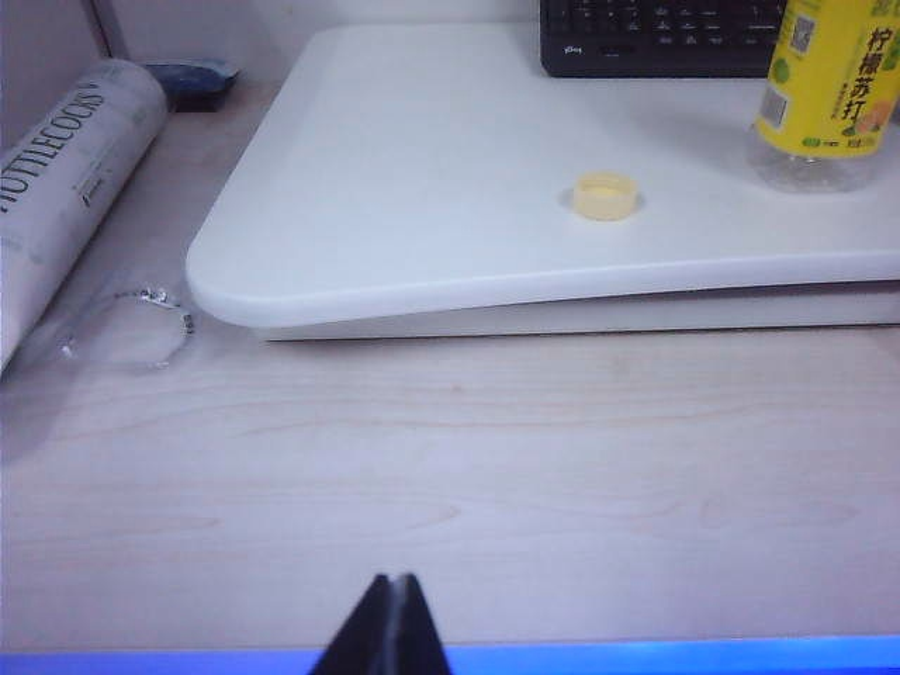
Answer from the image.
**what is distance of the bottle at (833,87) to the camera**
Depth: 12.5 in.

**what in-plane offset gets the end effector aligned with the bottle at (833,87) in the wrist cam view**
Just 7.5 in to the right and 1.4 in up.

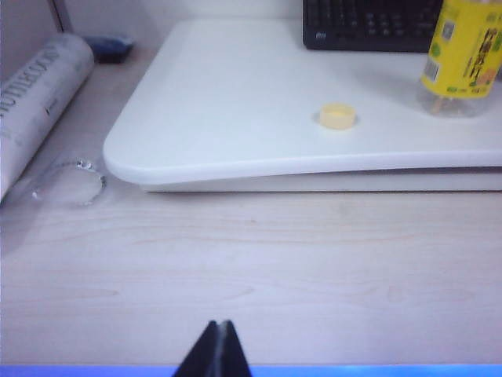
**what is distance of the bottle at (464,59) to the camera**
Depth: 12.6 in.

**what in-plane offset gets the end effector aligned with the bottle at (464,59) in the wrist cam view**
Just 7.6 in to the right and 1.0 in up.

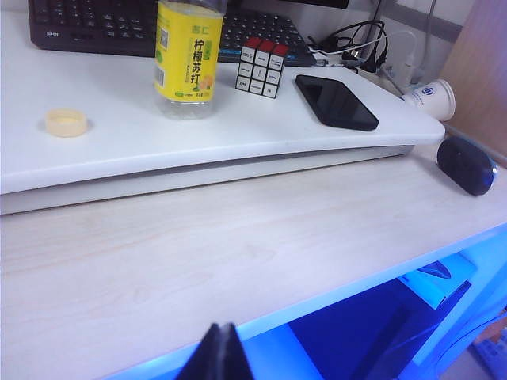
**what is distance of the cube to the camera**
Depth: 18.6 in.

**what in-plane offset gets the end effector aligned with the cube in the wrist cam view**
Just 0.4 in to the right and 0.2 in up.

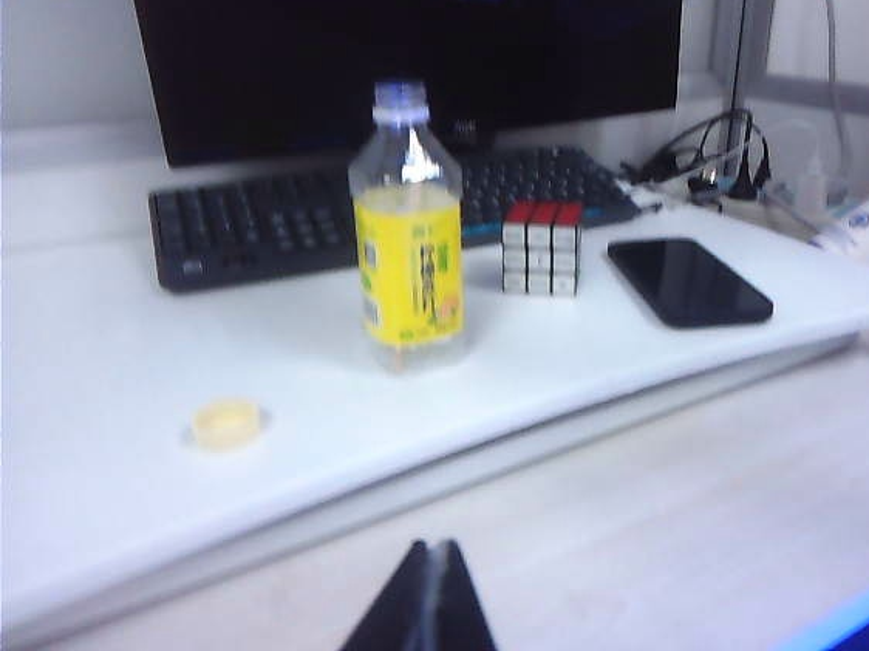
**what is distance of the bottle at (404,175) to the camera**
Depth: 15.4 in.

